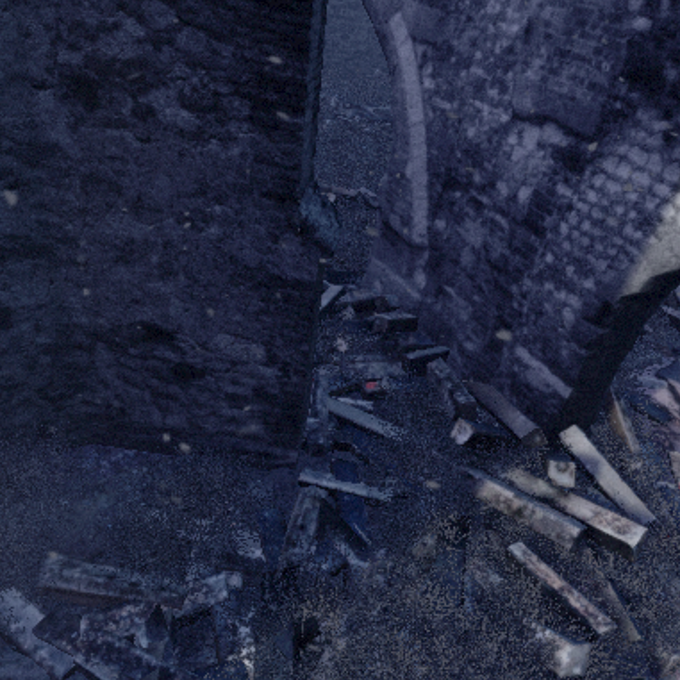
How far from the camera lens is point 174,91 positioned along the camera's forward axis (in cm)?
341

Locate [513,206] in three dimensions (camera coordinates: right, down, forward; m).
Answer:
(1.61, -1.22, 5.18)

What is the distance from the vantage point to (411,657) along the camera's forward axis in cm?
347

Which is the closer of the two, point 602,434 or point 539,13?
point 539,13

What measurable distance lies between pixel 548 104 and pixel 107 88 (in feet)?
10.8

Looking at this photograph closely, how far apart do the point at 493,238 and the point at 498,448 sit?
6.69ft

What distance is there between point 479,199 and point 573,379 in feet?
6.62

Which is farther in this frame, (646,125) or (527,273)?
(527,273)

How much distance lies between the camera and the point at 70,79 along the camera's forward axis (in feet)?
11.2

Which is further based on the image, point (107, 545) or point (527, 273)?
point (527, 273)

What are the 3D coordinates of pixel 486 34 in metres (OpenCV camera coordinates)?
(1.32, -2.68, 5.11)

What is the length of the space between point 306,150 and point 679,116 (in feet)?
8.38

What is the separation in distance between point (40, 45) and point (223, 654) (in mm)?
3641

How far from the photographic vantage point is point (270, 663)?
11.3 feet

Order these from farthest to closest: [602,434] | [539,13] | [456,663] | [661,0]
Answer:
[602,434], [539,13], [661,0], [456,663]

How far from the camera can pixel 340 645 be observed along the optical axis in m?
3.47

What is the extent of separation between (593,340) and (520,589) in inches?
83.2

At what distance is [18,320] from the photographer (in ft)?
13.6

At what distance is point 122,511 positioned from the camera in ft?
13.2

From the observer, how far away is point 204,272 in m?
4.01

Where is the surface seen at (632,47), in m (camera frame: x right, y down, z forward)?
(2.10, -2.08, 4.00)

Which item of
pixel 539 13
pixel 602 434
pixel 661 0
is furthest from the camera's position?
pixel 602 434

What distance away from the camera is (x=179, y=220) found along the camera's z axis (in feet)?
12.5
